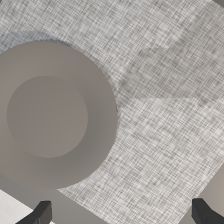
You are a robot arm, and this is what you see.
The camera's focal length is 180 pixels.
Checking: how far is the plate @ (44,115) from my camera right now?
=> around 33.6 centimeters
On which side, left or right, of the fingers is the plate?
=> left
Vertically, in the tool's frame, how far is it from the tool tip's line to the plate?
=> 5.0 centimeters up
